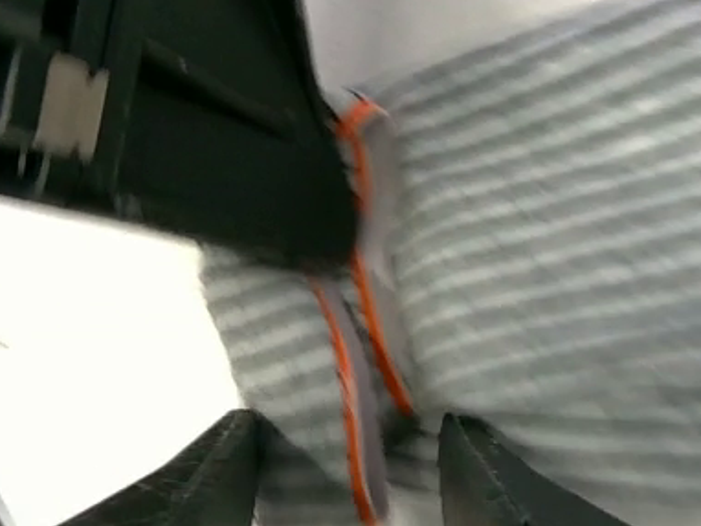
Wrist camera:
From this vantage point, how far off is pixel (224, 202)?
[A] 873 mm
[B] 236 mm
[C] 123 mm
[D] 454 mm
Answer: [C]
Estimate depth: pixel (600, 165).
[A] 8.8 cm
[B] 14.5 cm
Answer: [B]
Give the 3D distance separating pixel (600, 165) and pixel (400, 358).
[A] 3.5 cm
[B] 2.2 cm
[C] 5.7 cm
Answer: [C]
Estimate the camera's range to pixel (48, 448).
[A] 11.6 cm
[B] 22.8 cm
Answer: [B]
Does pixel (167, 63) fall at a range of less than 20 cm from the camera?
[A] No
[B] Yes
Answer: [B]
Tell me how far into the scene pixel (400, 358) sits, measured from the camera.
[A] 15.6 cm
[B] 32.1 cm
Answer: [A]
